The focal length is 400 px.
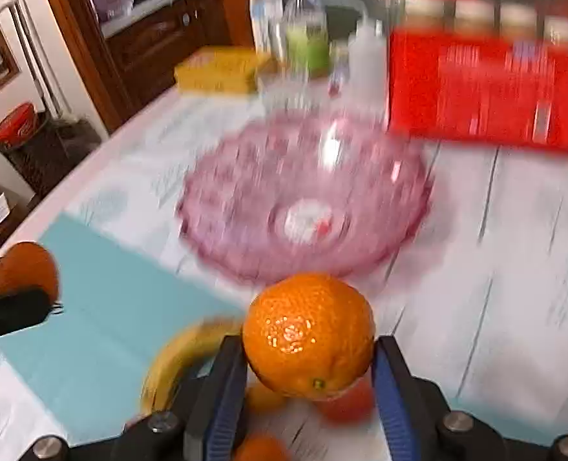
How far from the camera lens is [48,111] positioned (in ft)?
4.424

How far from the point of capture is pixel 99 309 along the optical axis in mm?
439

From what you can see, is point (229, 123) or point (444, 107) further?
point (229, 123)

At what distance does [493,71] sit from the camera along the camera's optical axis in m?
0.433

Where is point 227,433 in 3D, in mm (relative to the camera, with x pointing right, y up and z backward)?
(-14, -49, -87)

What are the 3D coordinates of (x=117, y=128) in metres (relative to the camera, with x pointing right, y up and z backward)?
(-0.663, 0.404, -1.432)

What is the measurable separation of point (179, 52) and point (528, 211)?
1.622 m

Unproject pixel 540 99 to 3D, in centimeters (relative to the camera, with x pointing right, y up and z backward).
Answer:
(34.1, 18.0, -42.8)

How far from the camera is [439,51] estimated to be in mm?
445

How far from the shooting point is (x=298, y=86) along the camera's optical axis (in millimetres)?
668

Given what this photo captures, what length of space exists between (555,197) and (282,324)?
0.488 metres

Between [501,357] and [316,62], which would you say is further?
[316,62]

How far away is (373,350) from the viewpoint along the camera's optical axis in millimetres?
109

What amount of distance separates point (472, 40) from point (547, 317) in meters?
0.348

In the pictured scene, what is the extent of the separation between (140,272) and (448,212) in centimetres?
38.3

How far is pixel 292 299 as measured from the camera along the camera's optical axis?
10.9 cm

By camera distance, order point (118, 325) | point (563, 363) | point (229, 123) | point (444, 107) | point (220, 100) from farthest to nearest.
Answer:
1. point (220, 100)
2. point (229, 123)
3. point (444, 107)
4. point (118, 325)
5. point (563, 363)

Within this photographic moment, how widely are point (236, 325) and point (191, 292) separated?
94mm

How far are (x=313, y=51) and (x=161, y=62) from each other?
1151 mm

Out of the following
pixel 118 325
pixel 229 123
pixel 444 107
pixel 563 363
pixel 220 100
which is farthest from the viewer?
pixel 220 100

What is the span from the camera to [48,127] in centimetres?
132.0

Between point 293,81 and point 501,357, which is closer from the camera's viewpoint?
point 501,357

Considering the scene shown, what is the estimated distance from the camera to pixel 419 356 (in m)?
0.342
